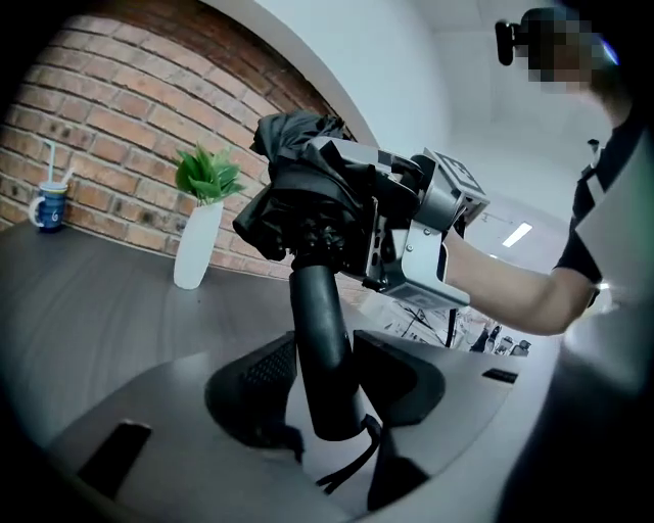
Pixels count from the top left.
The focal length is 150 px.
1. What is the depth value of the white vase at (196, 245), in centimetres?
27 centimetres
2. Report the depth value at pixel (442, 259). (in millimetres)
113 millimetres
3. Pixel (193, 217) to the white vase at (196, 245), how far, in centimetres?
6 centimetres
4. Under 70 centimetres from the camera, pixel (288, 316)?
yep
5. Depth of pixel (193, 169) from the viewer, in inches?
8 inches
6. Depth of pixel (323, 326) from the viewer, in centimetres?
7 centimetres
